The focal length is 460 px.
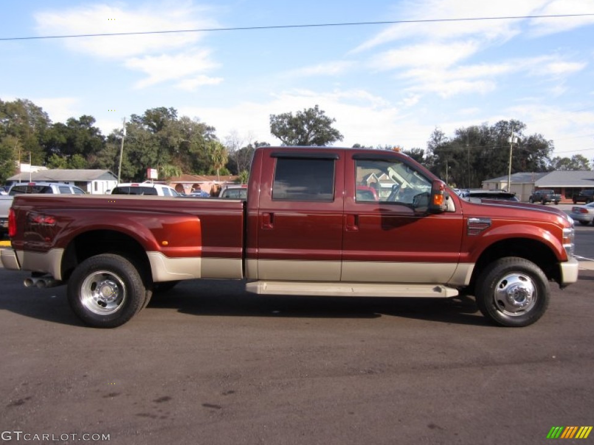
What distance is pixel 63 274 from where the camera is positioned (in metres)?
5.58

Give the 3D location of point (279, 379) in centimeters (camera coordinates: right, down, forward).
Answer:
(-15, 137, 405)

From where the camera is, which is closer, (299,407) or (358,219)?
(299,407)

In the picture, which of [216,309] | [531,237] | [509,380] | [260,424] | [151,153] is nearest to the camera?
[260,424]

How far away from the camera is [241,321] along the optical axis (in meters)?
5.73

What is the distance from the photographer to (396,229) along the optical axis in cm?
530

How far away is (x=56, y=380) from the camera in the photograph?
3991 millimetres

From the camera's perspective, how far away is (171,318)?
5869 millimetres

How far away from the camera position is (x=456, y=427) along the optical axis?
328cm

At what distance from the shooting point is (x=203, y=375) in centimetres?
413

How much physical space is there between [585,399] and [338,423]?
206 centimetres

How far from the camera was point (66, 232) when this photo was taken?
17.5 ft

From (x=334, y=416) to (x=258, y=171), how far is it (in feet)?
9.77

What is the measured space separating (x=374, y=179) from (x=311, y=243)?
42.1 inches

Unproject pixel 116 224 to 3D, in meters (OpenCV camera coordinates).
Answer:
(-2.04, 0.03, 5.24)

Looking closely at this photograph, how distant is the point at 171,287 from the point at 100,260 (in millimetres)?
2064

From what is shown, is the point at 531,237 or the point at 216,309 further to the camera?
the point at 216,309

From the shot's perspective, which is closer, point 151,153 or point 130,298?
point 130,298

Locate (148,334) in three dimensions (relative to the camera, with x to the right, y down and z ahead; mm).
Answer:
(-1676, 1263, 5232)

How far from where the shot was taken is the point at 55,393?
3.77 meters

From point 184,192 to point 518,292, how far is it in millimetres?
47938

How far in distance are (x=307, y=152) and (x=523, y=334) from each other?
3257 millimetres

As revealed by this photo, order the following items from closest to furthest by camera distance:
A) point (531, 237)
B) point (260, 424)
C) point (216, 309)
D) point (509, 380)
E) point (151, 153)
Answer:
point (260, 424) → point (509, 380) → point (531, 237) → point (216, 309) → point (151, 153)
